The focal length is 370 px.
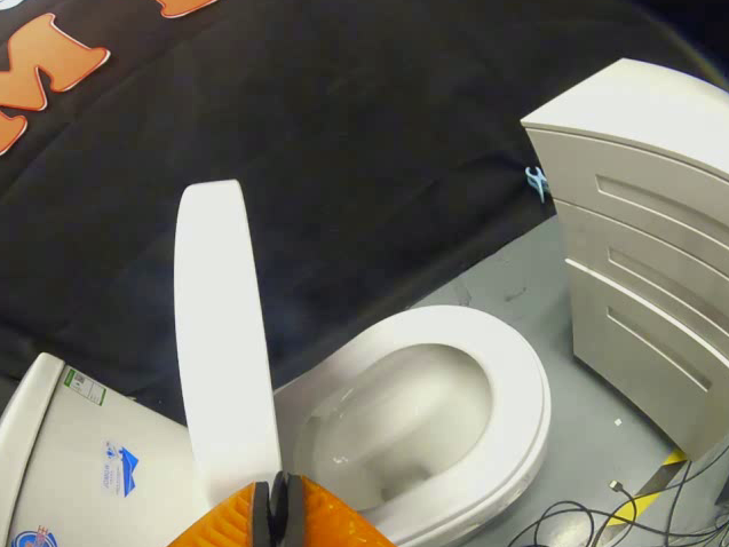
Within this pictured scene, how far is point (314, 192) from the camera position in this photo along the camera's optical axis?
0.902m

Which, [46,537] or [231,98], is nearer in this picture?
[46,537]

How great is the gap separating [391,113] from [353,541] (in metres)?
0.960

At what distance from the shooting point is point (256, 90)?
732 millimetres

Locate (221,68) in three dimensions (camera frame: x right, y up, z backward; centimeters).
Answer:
(-27.0, 54.7, -67.8)

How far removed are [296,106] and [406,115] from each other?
0.898ft

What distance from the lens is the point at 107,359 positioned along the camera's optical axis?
0.909 metres

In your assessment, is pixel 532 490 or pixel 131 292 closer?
pixel 532 490

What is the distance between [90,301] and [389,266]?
84.9 centimetres

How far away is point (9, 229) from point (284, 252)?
0.736 metres

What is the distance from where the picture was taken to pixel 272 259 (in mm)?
953

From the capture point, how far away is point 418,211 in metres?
1.030

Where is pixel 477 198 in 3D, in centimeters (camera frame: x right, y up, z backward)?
(33.9, 26.0, -105.9)

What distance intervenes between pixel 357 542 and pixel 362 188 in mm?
921

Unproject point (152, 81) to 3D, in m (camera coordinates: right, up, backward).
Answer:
(-0.412, 0.517, -0.629)

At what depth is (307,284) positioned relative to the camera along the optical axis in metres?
1.032

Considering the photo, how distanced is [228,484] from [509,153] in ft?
3.685

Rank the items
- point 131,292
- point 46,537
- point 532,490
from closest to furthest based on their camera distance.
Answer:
point 46,537, point 532,490, point 131,292

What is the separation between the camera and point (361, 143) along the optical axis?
879 millimetres

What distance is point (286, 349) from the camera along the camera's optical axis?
1.131 metres

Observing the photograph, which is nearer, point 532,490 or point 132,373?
point 532,490

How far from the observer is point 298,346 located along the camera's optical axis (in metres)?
1.142

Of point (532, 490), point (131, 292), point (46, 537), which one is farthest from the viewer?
point (131, 292)
